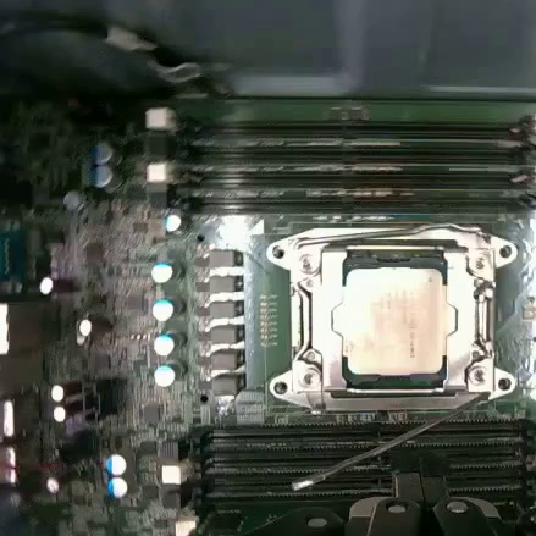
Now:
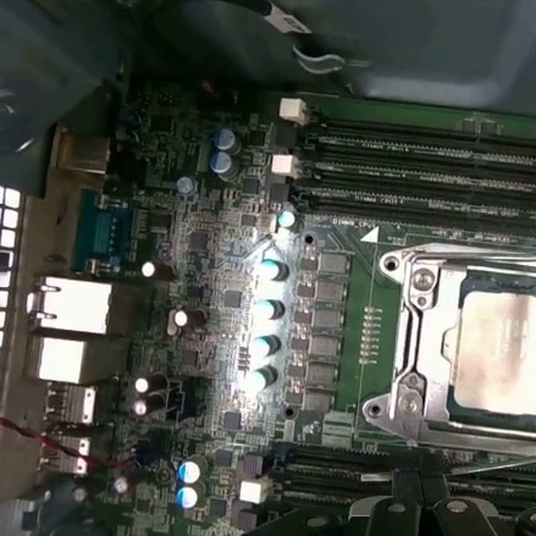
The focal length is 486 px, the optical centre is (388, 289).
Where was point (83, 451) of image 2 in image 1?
[11, 460]
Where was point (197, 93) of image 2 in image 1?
[70, 109]
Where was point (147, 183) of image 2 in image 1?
[35, 202]
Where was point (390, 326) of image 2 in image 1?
[284, 309]
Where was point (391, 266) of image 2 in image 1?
[280, 254]
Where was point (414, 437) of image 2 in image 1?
[319, 406]
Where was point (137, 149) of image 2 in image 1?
[18, 171]
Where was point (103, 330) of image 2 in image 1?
[7, 349]
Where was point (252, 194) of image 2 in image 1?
[139, 202]
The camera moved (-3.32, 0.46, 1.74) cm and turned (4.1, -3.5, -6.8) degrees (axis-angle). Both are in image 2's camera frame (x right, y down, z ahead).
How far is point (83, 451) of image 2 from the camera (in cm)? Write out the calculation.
Same point in image 1: (11, 460)
Lens distortion: too large to triangulate
Depth ≈ 17.1 cm
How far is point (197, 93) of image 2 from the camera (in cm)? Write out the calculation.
Same point in image 1: (70, 109)
Lens distortion: small
Corrected for the turn = (70, 109) rotated by (-4.1, 3.5, 6.8) degrees = (138, 121)
Parallax in x = 138 − 197 = -59 px
Pixels from centre = 138 − 388 = -250 px
Depth = (focal length × move right − pixels from centre × move ahead) / parallax = (486 × (-3.32) − (-250) × 1.74) / (-59) = (-1613.52 − (-435)) / (-59) = -1178.52 / (-59) = 20.0 cm
